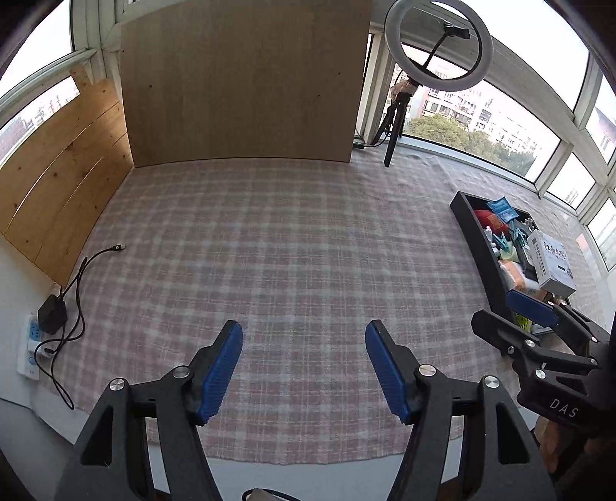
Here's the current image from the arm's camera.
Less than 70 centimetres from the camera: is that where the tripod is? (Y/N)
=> Y
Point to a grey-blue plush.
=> Not in frame
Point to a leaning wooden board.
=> (x=243, y=85)
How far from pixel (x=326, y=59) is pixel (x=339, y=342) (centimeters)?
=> 50.1 centimetres
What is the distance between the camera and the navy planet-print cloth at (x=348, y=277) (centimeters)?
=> Not found
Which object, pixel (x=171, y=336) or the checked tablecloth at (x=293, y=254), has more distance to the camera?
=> The checked tablecloth at (x=293, y=254)
